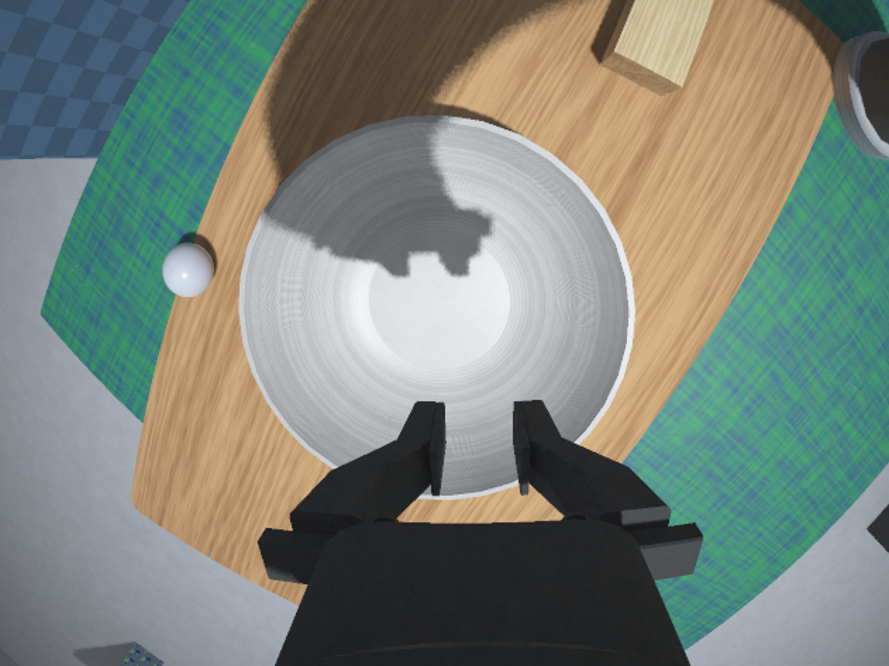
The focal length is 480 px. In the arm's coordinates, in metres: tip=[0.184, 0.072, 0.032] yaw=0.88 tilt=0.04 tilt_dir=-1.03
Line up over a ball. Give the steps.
Ball: pixel (188, 269)
Going straight down, the gripper lands at: (481, 316)
Error right in the image ≈ -0.166 m
Error up in the image ≈ 0.035 m
Image right, in the arm's axes = (cos(yaw), sin(yaw)) = (cos(0.88), sin(0.88)) = (0.637, 0.771)
Image up, in the arm's axes = (-sin(yaw), cos(yaw)) = (-0.771, 0.637)
Move = error right × image right + error up × image up = -0.166 × (0.637, 0.771) + 0.035 × (-0.771, 0.637) = (-0.133, -0.106) m
Target = tip + move = (0.184, 0.072) + (-0.133, -0.106) = (0.051, -0.034) m
Distance to move = √((-0.133)² + (-0.106)²) = 0.170 m
Lined up before moving (within 0.02 m)? 0.170 ≥ 0.02, so no
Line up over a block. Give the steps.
Block: pixel (669, 2)
Going straight down, the gripper lands at: (481, 316)
Error right in the image ≈ 0.101 m
Error up in the image ≈ 0.173 m
Image right, in the arm's axes = (cos(yaw), sin(yaw)) = (cos(0.88), sin(0.88)) = (0.637, 0.771)
Image up, in the arm's axes = (-sin(yaw), cos(yaw)) = (-0.771, 0.637)
Move = error right × image right + error up × image up = 0.101 × (0.637, 0.771) + 0.173 × (-0.771, 0.637) = (-0.069, 0.188) m
Target = tip + move = (0.184, 0.072) + (-0.069, 0.188) = (0.115, 0.260) m
Distance to move = √((-0.069)² + 0.188²) = 0.200 m
Lined up before moving (within 0.02 m)? 0.200 ≥ 0.02, so no
